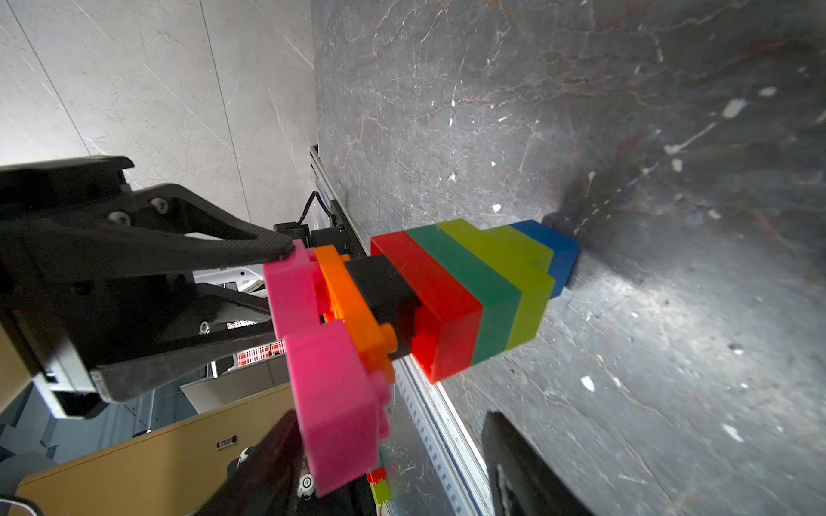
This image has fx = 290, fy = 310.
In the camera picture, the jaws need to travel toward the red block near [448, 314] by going up.
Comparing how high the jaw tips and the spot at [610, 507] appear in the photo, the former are higher.
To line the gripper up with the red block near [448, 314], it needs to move 2 cm right.
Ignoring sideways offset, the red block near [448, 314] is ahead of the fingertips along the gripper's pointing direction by 3 cm.
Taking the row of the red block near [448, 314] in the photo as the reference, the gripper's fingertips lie below it.
